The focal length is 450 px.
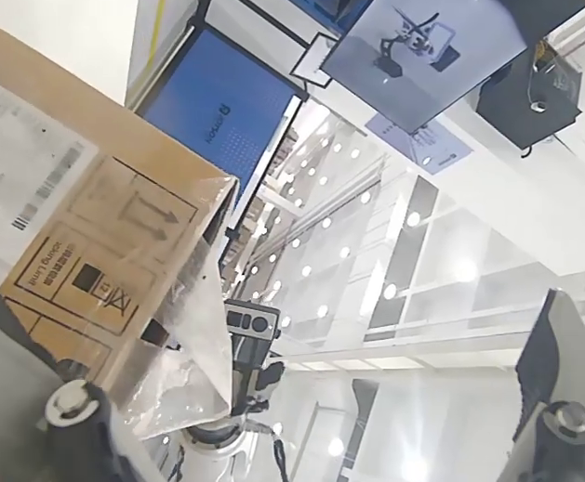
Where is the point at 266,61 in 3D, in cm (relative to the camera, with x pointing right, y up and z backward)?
(-22.6, 158.4, -407.6)

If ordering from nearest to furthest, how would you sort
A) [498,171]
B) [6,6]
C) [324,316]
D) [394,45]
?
[6,6] < [394,45] < [498,171] < [324,316]

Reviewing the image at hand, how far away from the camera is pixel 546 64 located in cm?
350.5

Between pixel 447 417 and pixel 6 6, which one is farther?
pixel 447 417

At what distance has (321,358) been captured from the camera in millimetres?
6340

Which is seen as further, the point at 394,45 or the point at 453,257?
the point at 453,257

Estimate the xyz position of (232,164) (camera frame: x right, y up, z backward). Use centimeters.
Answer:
(-48.9, 61.8, -374.1)

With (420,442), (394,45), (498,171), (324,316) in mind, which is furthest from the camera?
(324,316)

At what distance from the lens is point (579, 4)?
204.5 centimetres

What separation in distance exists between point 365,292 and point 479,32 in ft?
14.462

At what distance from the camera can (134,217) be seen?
215 mm

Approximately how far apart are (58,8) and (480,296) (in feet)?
20.203

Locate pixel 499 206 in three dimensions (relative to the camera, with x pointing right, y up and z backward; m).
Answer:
(2.084, 0.353, -4.351)

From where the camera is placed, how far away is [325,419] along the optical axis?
6.216 m

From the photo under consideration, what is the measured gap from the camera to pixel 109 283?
205 mm

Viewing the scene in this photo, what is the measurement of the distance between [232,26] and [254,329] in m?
3.884

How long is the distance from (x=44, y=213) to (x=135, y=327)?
6.3 cm

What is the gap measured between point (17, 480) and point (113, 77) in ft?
1.757

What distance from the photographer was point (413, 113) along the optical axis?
319.9 centimetres

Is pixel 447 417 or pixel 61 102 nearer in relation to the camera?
pixel 61 102

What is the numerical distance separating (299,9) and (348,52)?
0.732m

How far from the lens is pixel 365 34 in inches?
109.07

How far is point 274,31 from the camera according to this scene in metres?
3.685
